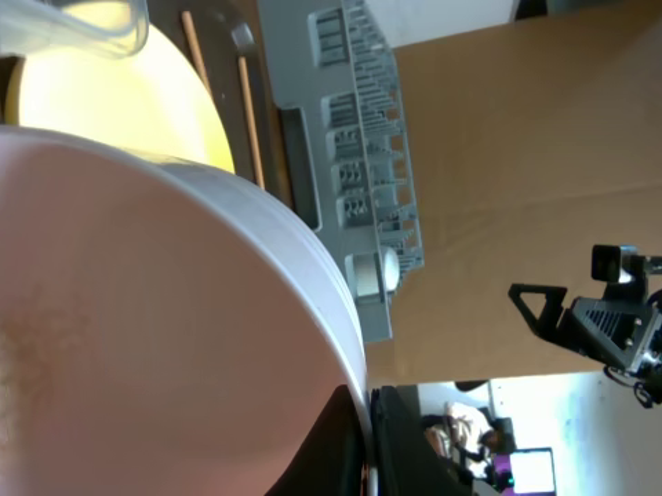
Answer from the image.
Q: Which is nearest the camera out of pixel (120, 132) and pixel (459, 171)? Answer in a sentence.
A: It's pixel (120, 132).
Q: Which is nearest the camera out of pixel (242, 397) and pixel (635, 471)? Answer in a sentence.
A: It's pixel (242, 397).
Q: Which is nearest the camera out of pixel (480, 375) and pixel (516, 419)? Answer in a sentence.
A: It's pixel (480, 375).
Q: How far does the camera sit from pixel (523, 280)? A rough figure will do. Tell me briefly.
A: Around 102 centimetres.
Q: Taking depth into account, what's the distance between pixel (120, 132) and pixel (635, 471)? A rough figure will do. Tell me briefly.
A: Just about 376 centimetres.
